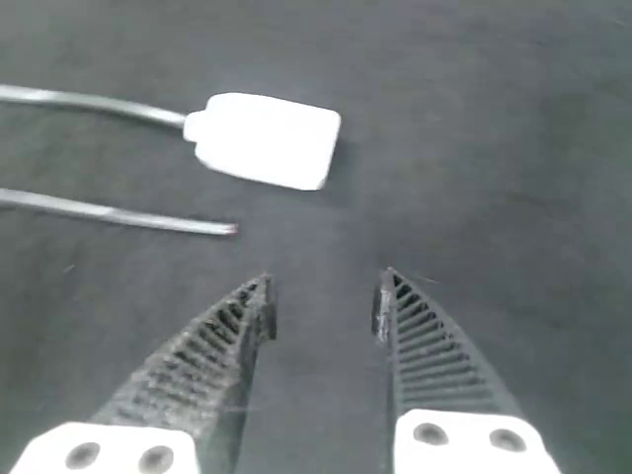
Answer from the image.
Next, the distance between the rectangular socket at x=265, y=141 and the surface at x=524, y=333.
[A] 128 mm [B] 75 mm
A

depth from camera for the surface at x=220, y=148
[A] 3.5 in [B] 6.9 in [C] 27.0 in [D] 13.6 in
B

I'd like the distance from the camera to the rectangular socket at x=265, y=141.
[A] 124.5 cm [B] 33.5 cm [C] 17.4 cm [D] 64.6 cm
C

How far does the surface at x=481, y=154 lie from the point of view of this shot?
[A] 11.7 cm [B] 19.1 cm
B

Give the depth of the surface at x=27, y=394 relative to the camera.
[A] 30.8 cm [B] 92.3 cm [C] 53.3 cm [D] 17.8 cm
D

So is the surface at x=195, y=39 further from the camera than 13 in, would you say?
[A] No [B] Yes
A

